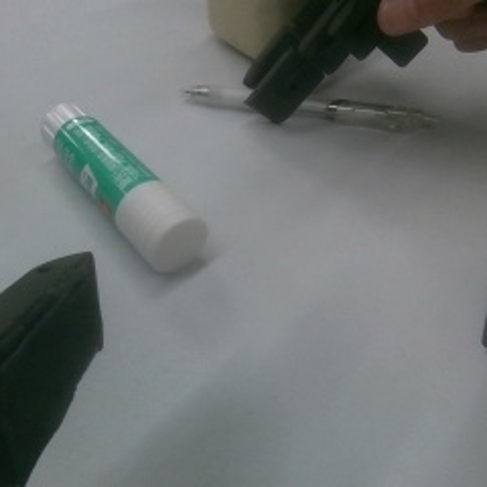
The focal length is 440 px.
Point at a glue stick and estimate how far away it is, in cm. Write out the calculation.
Location: (165, 230)
Opposite edges: (101, 206), (142, 164)
Size in the image = sqrt((142 - 101)^2 + (206 - 164)^2) = 59 px
True size: about 2.3 cm
Depth = focal length * true size / size in the image = 440 * 2.3 / 59 = 17.2 cm
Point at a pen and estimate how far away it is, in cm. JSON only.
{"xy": [394, 118], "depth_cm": 25.8}
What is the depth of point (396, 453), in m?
0.133
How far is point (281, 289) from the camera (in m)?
0.171
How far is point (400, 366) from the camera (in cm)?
15.2
